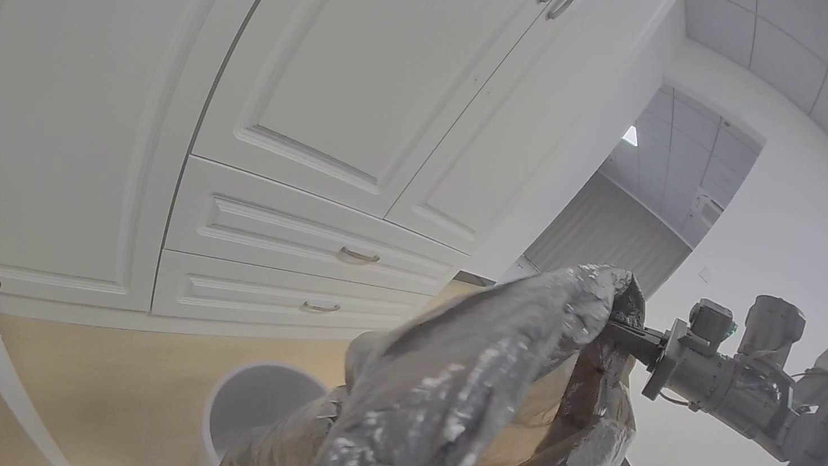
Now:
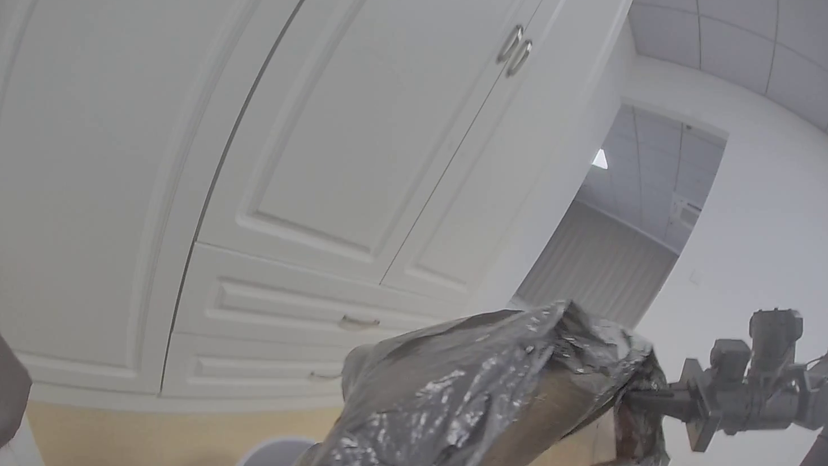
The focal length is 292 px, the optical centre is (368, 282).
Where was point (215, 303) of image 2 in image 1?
[209, 221]
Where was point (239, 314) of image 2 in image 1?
[233, 234]
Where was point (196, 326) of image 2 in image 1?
[189, 244]
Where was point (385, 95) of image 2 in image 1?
[408, 15]
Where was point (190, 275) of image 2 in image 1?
[184, 189]
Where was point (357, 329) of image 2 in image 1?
[355, 263]
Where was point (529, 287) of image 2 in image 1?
[538, 251]
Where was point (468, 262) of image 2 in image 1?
[478, 210]
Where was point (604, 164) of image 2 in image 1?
[634, 142]
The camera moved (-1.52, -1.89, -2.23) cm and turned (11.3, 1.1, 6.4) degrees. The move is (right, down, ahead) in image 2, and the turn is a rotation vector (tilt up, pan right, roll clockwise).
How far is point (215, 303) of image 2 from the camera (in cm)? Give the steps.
In image 1: (209, 221)
Lens distortion: too large to triangulate
Depth ≈ 48.4 cm
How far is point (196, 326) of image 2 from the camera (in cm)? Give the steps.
In image 1: (189, 244)
Lens distortion: too large to triangulate
Depth ≈ 48.8 cm
